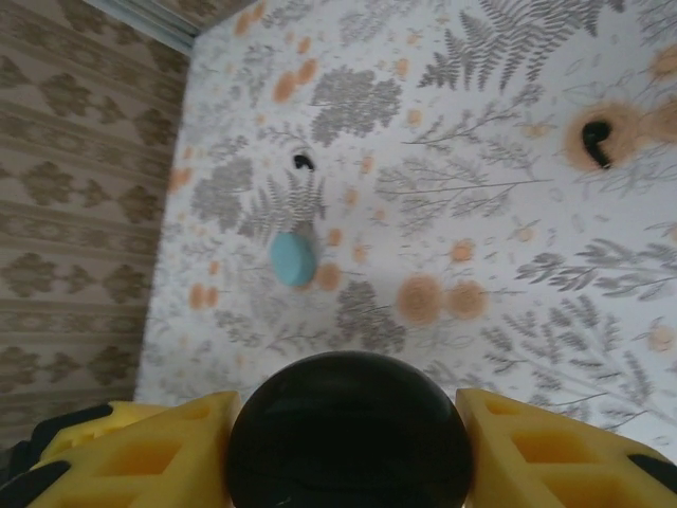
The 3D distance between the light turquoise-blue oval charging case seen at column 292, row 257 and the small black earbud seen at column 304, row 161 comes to 116 mm.
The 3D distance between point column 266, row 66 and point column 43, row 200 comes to 402 mm.
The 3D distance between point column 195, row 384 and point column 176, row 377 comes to 53 mm.
